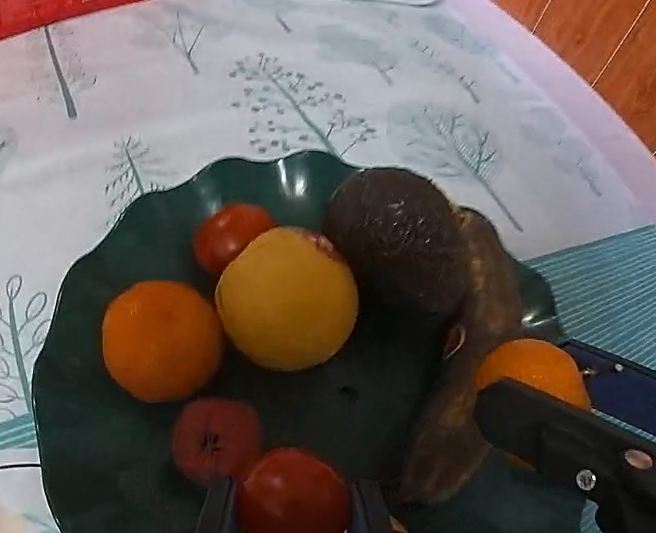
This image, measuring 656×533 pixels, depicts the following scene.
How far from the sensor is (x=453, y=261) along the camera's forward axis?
20.7cm

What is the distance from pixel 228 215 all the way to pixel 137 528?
0.432 feet

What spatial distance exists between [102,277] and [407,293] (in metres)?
0.124

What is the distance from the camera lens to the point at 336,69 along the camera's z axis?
0.364 m

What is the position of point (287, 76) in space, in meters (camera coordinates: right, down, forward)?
(-0.027, -0.138, 0.344)

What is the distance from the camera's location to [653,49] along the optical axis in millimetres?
1372

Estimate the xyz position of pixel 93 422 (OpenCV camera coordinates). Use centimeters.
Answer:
(-8.5, 5.4, 16.2)

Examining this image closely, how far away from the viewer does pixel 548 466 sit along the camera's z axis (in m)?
0.105

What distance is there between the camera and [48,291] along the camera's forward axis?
0.680ft

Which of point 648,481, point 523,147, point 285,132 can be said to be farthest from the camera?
point 523,147

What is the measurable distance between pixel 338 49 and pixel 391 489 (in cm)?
33.4

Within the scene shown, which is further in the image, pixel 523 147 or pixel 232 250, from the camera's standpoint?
pixel 523 147

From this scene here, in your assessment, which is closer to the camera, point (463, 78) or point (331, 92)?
point (331, 92)

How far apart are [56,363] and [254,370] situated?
0.261 feet

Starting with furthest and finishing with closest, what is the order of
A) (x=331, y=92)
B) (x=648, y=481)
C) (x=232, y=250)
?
(x=331, y=92)
(x=232, y=250)
(x=648, y=481)

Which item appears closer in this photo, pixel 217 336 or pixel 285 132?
pixel 217 336

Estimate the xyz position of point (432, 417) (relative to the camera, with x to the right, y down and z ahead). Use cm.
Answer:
(4.0, 5.6, 18.3)

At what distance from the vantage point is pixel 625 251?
1.097ft

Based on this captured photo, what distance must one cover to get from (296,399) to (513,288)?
0.112 meters

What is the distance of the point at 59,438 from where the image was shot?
15.0 cm

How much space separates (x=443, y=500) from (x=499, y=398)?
68 mm

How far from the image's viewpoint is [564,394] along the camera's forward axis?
0.126m

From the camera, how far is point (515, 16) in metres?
1.864
